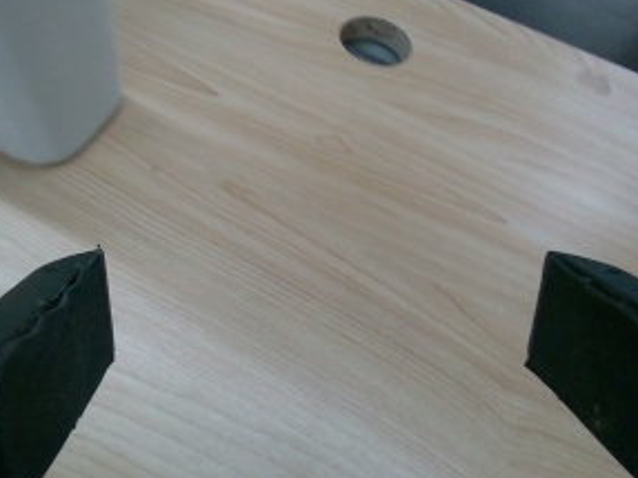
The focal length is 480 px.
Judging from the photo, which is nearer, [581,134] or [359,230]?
[359,230]

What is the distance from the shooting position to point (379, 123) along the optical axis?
0.954 ft

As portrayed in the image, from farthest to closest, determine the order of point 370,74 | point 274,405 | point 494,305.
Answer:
point 370,74, point 494,305, point 274,405

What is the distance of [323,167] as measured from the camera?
266 millimetres

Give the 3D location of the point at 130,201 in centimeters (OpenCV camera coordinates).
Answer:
(-9.3, -1.9, 23.1)

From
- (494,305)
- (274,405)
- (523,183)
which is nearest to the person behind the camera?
(274,405)

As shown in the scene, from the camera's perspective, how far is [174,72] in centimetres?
28.0

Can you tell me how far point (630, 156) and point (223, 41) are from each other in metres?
0.266

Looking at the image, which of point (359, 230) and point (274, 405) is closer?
point (274, 405)

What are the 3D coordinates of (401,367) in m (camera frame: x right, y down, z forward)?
(0.036, 0.057, 0.218)

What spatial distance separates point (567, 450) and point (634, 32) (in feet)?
5.274

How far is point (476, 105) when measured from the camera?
0.316 meters

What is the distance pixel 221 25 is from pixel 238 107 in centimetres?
7.2

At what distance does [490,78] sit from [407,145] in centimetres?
9.4

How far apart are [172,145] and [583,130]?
0.848 feet

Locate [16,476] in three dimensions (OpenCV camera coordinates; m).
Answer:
(-0.039, 0.031, 0.059)

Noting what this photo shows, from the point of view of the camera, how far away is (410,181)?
0.273m

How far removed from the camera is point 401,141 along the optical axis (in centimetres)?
28.7

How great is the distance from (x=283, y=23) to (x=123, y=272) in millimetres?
203

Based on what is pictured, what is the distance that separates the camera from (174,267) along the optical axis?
21.9 cm

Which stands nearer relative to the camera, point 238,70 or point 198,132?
point 198,132

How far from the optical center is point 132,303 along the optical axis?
0.206 metres

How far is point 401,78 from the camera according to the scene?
0.315 m
